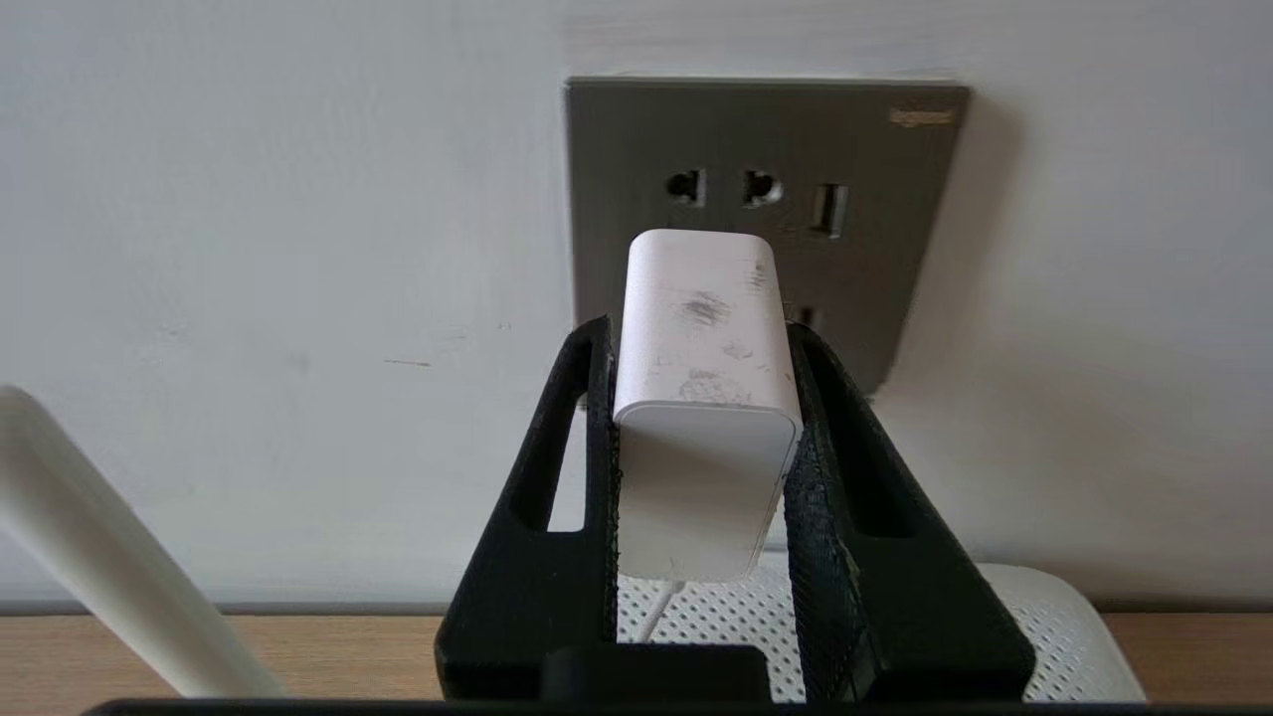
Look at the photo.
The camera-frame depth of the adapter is 97 millimeters.
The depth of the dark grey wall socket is 139 millimeters.
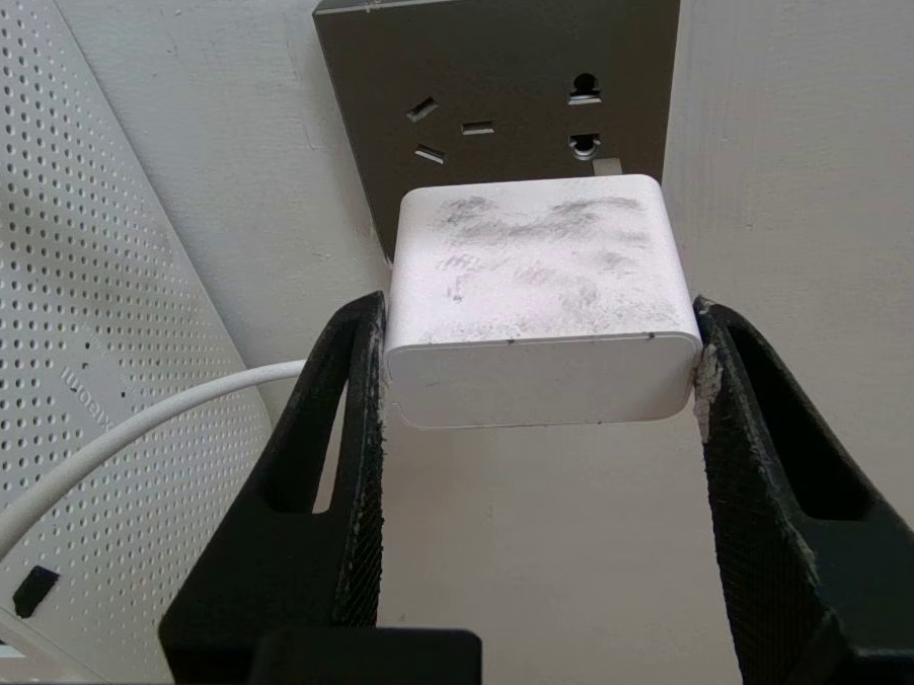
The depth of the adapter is 119 millimeters.
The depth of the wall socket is 174 millimeters.
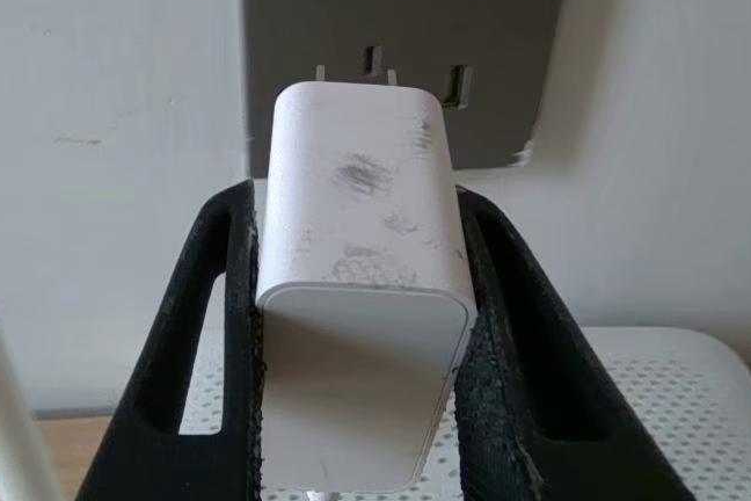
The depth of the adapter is 93 millimeters.
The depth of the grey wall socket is 194 millimeters.
